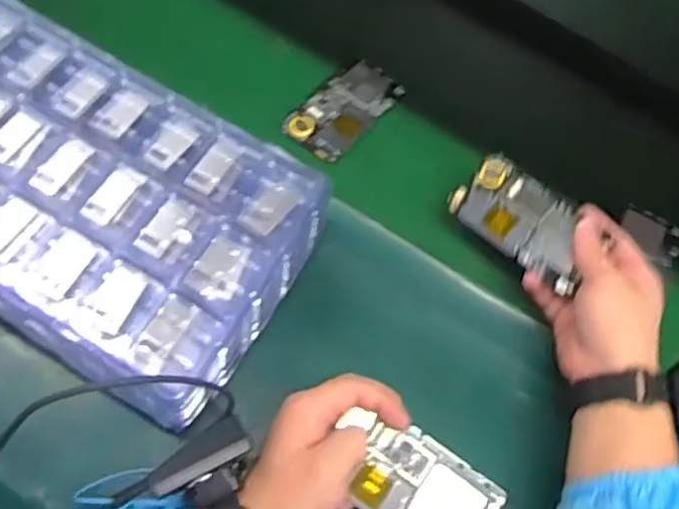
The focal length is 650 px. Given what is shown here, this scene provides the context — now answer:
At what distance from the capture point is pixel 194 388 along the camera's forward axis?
1.409 ft

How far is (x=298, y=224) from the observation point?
1.589ft

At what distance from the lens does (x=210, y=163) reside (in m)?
0.502

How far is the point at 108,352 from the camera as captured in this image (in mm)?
434

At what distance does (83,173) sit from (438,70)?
0.425m

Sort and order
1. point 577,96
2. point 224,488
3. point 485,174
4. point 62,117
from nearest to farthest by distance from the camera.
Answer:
point 224,488 < point 62,117 < point 485,174 < point 577,96

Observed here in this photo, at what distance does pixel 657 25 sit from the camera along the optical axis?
2.752 feet

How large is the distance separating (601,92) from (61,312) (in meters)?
0.532

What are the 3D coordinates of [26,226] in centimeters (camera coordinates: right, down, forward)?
(-22.6, -2.0, 46.3)

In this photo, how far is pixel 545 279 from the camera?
1.791ft

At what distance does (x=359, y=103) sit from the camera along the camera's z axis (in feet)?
2.107

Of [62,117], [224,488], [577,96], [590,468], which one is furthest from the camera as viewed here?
[577,96]

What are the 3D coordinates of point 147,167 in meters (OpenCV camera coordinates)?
(-0.147, -0.067, 0.496)

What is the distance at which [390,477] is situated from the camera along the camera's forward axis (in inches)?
17.97

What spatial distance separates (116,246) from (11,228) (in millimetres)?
78

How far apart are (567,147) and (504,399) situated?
0.276 m

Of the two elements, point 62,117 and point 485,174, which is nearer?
point 62,117

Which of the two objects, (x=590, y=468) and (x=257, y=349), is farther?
(x=257, y=349)

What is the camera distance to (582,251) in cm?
52.0

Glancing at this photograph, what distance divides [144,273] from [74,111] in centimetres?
15.5

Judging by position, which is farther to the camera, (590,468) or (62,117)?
(62,117)

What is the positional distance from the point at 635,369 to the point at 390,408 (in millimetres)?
173

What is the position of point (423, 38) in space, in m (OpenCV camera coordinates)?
(0.094, -0.245, 0.747)
